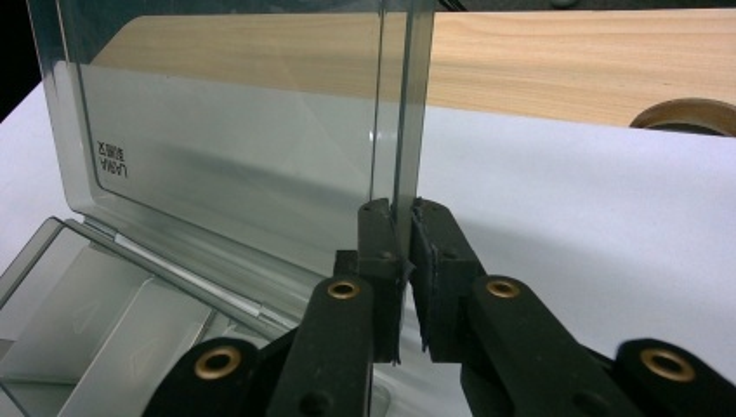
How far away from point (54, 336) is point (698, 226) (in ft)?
0.859

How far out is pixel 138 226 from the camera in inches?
7.45

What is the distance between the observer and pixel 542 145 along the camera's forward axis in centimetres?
16.3

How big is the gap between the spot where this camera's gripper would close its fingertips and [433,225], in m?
0.023

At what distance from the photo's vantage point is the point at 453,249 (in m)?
0.080

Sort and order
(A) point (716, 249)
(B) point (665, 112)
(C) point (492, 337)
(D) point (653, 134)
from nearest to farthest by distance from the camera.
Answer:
(C) point (492, 337)
(A) point (716, 249)
(D) point (653, 134)
(B) point (665, 112)

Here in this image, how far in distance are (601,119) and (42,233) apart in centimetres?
28.9

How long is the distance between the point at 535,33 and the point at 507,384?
22.8 centimetres

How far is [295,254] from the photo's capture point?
6.66 inches

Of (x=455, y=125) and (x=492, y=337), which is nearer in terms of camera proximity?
(x=492, y=337)

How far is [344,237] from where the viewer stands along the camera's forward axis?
160mm

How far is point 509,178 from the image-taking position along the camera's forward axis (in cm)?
16.1

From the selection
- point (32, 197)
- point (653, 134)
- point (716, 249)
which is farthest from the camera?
point (32, 197)

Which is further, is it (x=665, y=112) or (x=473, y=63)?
(x=473, y=63)

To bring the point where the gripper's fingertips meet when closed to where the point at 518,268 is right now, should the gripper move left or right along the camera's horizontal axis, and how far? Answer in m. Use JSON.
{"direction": "right", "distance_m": 0.048}

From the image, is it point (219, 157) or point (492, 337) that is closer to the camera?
point (492, 337)

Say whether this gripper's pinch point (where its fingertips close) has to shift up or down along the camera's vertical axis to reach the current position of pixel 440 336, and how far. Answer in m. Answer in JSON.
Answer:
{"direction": "down", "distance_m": 0.020}

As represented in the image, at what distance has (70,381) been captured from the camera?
17.5 centimetres

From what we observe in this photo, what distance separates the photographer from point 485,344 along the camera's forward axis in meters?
0.063

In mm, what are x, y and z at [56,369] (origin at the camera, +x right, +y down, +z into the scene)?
(-141, 73, 170)

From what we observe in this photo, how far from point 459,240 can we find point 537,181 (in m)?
0.090

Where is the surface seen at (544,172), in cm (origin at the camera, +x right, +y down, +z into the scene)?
(7.4, -1.4, 15.7)

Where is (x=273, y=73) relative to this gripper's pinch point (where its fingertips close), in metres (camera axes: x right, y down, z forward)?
(-0.041, -0.052, 0.016)

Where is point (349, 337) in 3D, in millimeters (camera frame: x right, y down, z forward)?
(-3, 20, 59)

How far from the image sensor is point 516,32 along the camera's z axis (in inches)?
9.04

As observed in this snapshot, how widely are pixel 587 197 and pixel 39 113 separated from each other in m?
0.461

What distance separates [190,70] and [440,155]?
0.113 metres
